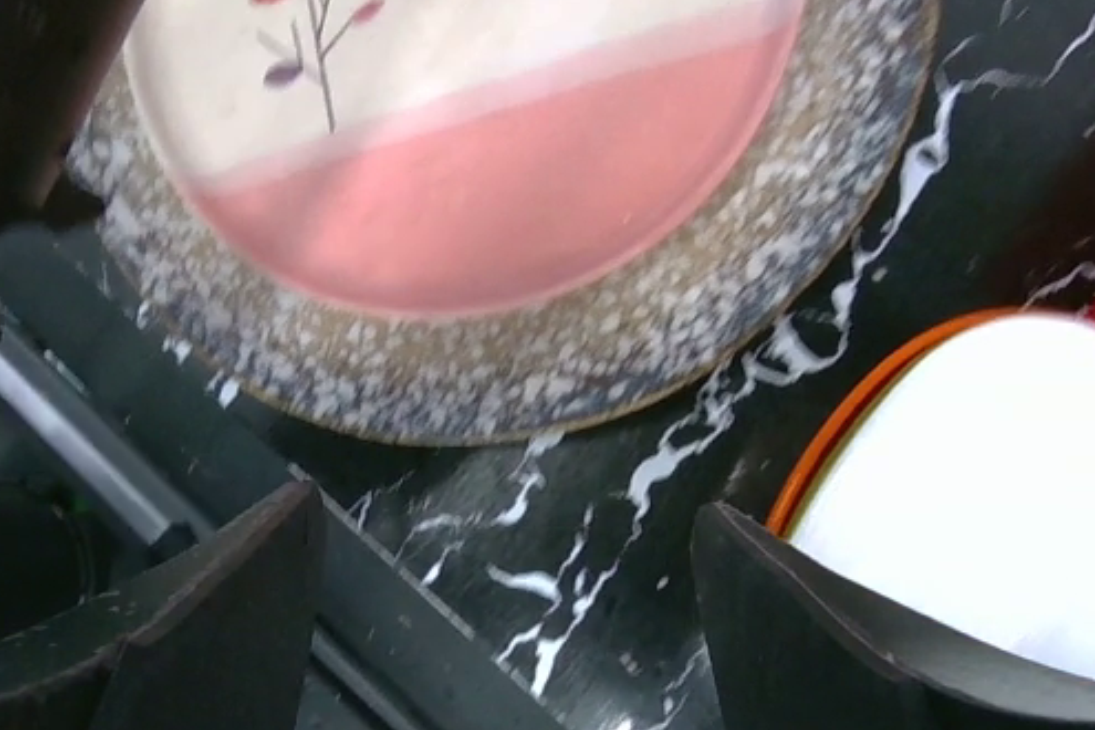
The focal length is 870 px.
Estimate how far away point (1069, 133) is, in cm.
24.7
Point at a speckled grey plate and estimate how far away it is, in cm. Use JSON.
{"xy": [580, 359], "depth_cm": 25.2}
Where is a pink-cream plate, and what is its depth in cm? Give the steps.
Position in the image: (439, 94)
Edge pixels: (136, 95), (773, 95)
Size in pixels = 773 - 136 = 637 px
Real size ≈ 20.4 cm
Depth = focal length × real size / size in pixels = 870 × 20.4 / 637 = 27.9 cm
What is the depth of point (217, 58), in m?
0.283
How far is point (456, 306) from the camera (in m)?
0.262
